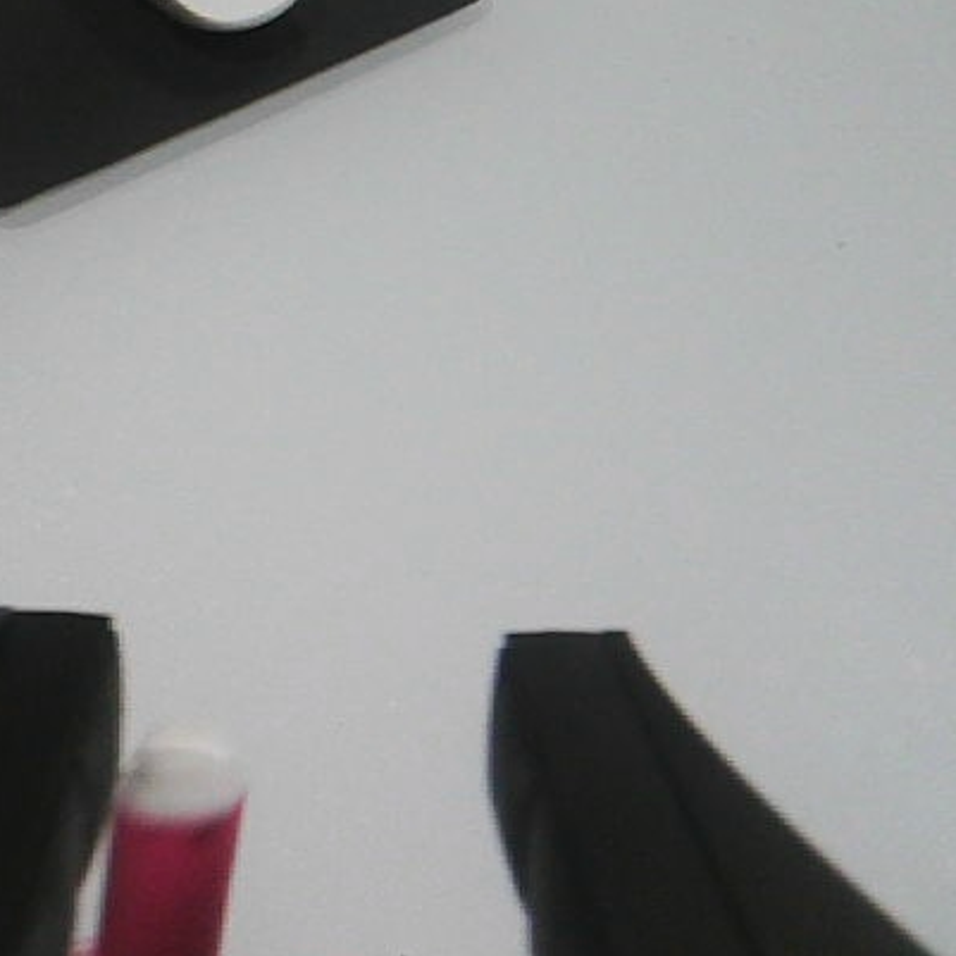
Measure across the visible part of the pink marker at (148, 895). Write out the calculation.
Physical size ≈ 1.6 cm
Opposite edges: (106, 889), (224, 907)
Size in pixels = √((224 − 106)² + (907 − 889)²) = 119 px
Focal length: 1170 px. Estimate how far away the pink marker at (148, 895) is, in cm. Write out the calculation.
Distance = focal length × physical size / size in pixels = 1170 × 1.6 / 119 = 15.7 cm
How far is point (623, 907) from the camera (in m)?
0.080
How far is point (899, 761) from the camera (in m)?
0.294
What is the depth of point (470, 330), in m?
0.349
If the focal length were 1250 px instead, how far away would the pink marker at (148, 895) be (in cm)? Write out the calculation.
Distance = focal length × physical size / size in pixels = 1250 × 1.6 / 119 = 16.8 cm
